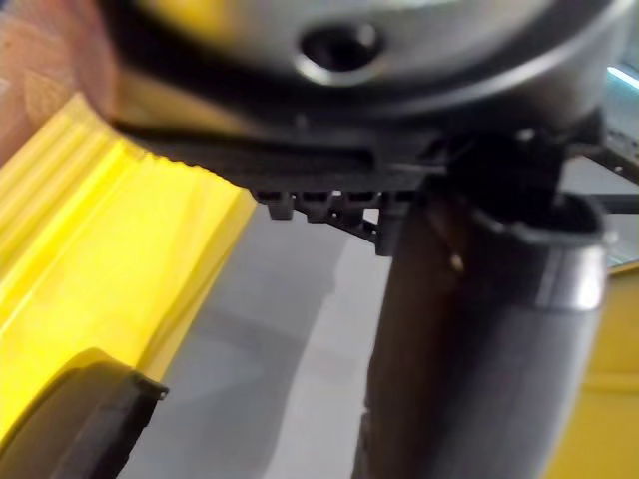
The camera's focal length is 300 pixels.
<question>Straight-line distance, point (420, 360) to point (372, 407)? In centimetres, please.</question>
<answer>about 2.5 centimeters</answer>
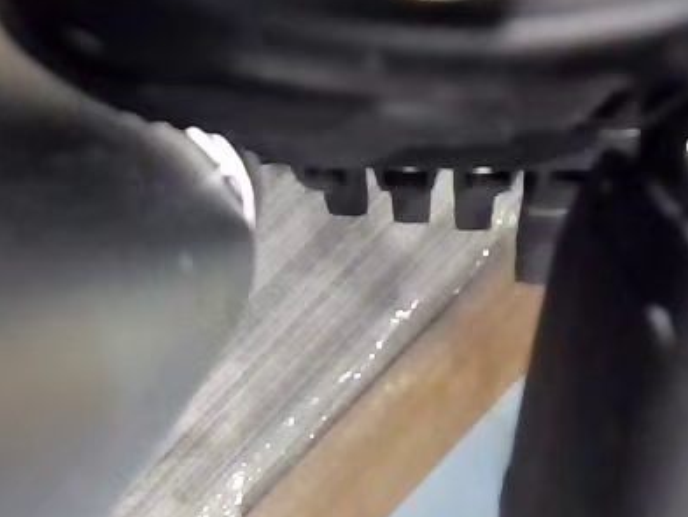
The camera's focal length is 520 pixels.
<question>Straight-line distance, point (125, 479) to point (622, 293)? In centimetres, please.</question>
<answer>about 7.2 centimeters</answer>
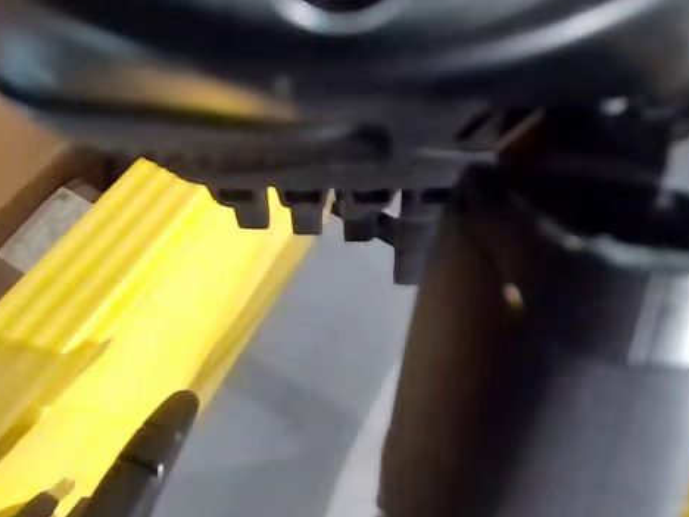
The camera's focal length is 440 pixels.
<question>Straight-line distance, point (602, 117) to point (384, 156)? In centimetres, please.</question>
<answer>about 2.6 centimeters</answer>
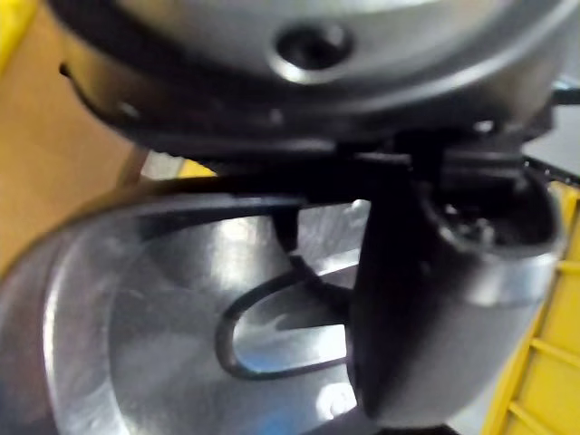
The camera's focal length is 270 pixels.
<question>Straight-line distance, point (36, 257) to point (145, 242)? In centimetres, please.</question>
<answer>about 2.3 centimeters</answer>
